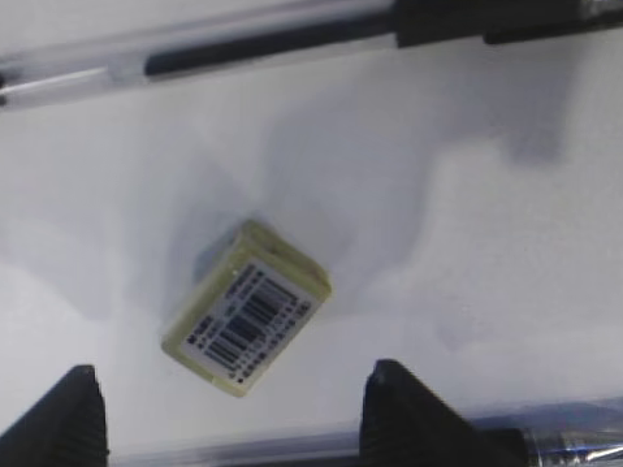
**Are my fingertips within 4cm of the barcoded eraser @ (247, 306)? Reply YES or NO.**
YES

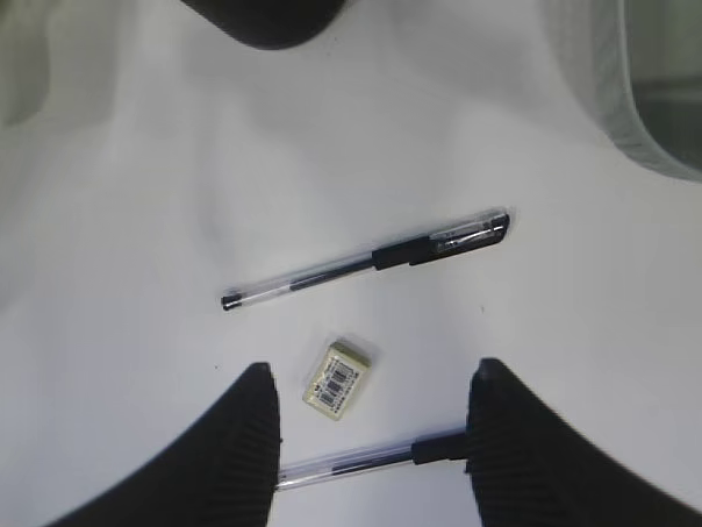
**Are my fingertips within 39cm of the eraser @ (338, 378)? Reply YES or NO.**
YES

